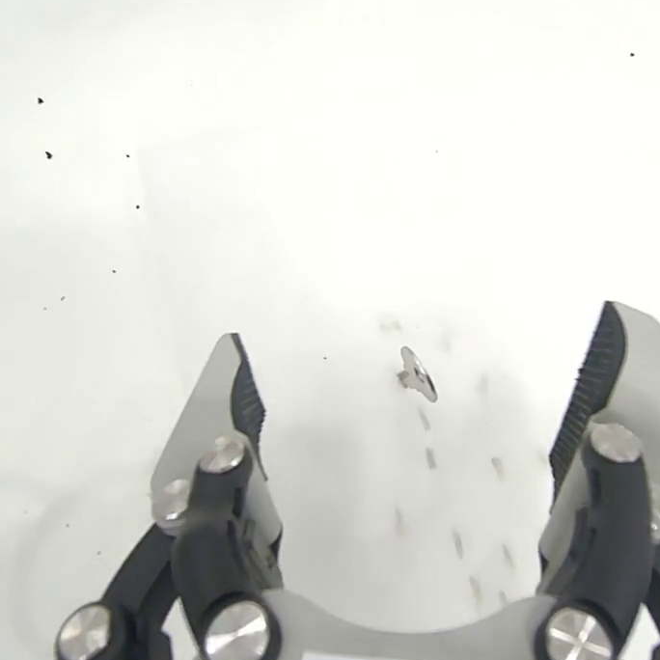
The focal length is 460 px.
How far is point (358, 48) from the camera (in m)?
0.205
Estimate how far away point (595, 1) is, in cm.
22.2
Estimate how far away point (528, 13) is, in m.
0.216
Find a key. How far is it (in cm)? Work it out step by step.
Pixel: (421, 375)
Endpoints: (401, 360), (431, 401)
Size in the image = √((431 − 401)² + (401 − 360)²) = 51 px
True size ≈ 1.9 cm
Distance = focal length × true size / size in the image = 460 × 1.9 / 51 = 17.1 cm
